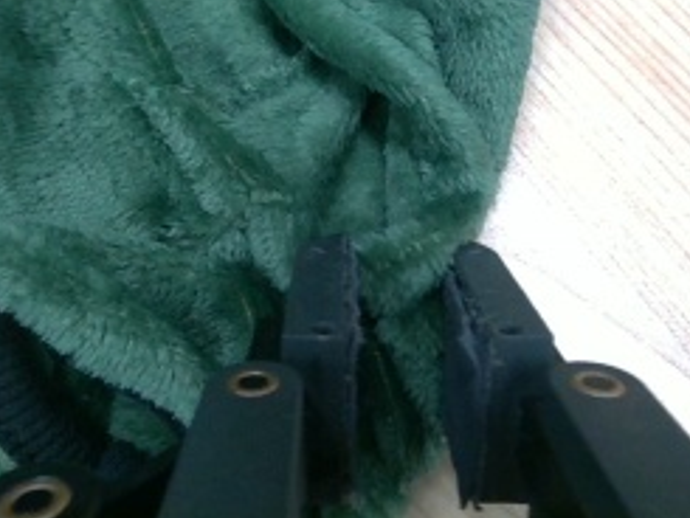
I need the actual distance from the fleece located at (x=150, y=119) to the spot at (x=125, y=142), not the on-screen one. Answer in cm.
Answer:
0.6 cm
From the spot at (x=249, y=9), how far is the spot at (x=612, y=156)?
A) 7.2 cm
B) 4.4 cm
C) 1.7 cm
D) 2.7 cm
Answer:
A
how far the spot at (x=184, y=49) from the spot at (x=359, y=212)
A) 4.3 cm
B) 2.5 cm
Answer:
A
Checking: how far is the spot at (x=595, y=77) from the spot at (x=680, y=364)?
A) 2.8 cm
B) 22.2 cm
C) 5.6 cm
D) 11.1 cm
Answer:
C
So how far away from us is the fleece located at (x=150, y=119) in this picture?
A) 3.4 cm
B) 9.8 cm
C) 6.9 cm
D) 4.9 cm
Answer:
B
Give me the range from the camera to the spot at (x=125, y=142).
A) 17.0 cm
B) 9.9 cm
C) 5.7 cm
D) 3.3 cm
Answer:
B
